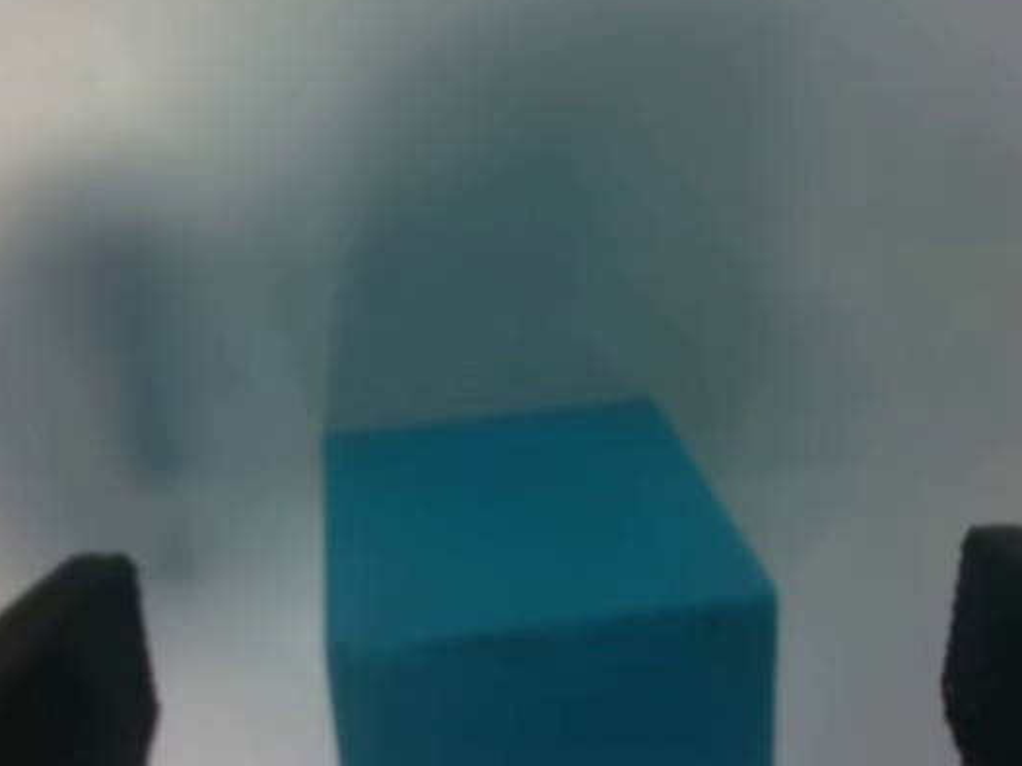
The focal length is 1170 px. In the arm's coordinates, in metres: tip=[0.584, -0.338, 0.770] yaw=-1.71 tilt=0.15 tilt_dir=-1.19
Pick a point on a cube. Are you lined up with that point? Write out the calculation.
Cube: pixel (543, 580)
Going straight down, the gripper lands at: (535, 607)
Offset right in the picture ≈ -0.003 m
Offset up in the picture ≈ 0.014 m
Picture right, in the arm's axes = (cos(yaw), sin(yaw)) = (cos(-1.71), sin(-1.71)) = (-0.139, -0.990)
Picture up, in the arm's axes = (-sin(yaw), cos(yaw)) = (0.990, -0.139)
Move = offset right * picture right + offset up * picture up = -0.003 * (-0.139, -0.990) + 0.014 * (0.990, -0.139) = (0.014, 0.001) m
Goal = tip + move = (0.584, -0.338) + (0.014, 0.001) = (0.598, -0.337) m
Distance to move = sqrt(0.014^2 + 0.001^2) = 0.014 m
Lined up (within 0.02 m)? 0.014 < 0.02, so yes
